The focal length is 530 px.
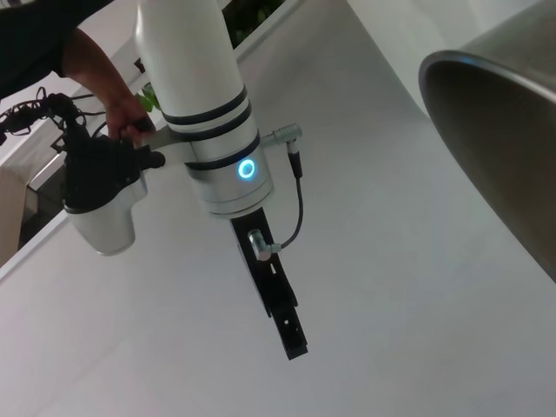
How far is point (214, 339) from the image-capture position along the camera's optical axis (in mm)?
734

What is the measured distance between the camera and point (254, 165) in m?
0.430

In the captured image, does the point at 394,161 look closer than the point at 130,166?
No

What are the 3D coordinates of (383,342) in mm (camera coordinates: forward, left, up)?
(619, -129, -154)

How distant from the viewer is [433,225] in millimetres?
664

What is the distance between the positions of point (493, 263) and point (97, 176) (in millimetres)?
435

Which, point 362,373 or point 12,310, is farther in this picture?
point 12,310

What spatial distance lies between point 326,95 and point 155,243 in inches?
14.80

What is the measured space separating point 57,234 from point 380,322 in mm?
680

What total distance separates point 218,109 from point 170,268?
490 mm

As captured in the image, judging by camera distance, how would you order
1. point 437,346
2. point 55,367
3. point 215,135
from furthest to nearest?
point 55,367 → point 437,346 → point 215,135

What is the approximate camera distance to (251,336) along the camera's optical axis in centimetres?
70.7

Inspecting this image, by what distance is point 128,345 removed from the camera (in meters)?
0.806

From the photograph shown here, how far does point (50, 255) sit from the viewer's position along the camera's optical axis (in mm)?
1012

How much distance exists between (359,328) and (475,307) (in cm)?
13.5

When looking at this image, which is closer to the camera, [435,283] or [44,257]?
[435,283]

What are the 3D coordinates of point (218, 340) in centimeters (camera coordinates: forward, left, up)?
(73.0, 7.4, -17.9)

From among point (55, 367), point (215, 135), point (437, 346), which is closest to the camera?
point (215, 135)

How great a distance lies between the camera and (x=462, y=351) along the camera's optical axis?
573 mm

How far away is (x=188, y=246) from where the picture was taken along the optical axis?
2.793ft

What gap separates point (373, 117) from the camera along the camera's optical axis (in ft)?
2.628

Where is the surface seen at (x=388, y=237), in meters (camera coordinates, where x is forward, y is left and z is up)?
(0.686, -0.151, -0.035)

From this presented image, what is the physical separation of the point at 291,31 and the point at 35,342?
0.722m
